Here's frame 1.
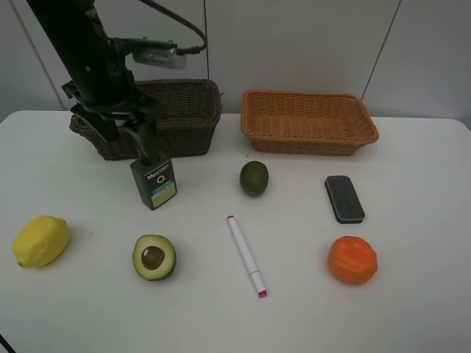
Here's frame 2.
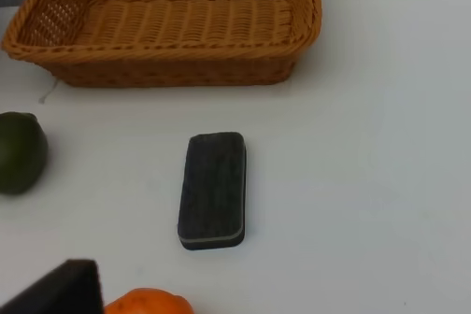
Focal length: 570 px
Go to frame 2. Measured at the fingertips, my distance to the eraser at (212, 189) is 0.34 m.
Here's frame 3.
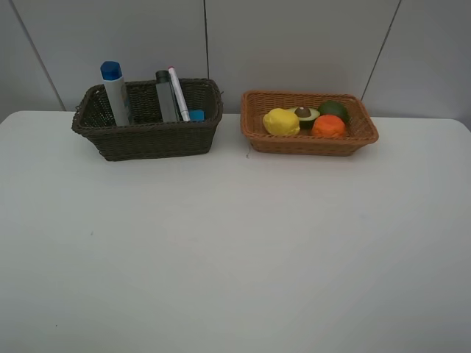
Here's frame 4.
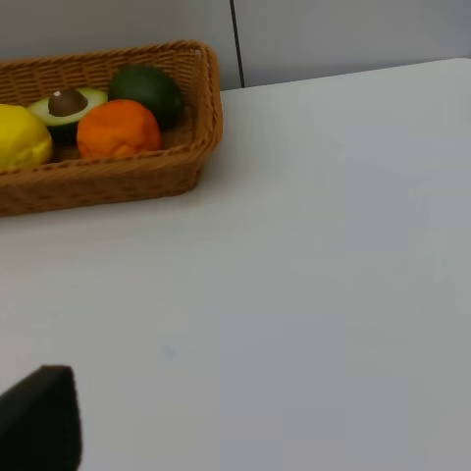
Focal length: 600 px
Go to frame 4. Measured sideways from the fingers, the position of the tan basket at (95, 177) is 0.14 m to the left.
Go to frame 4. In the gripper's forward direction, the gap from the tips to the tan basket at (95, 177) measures 0.37 m.
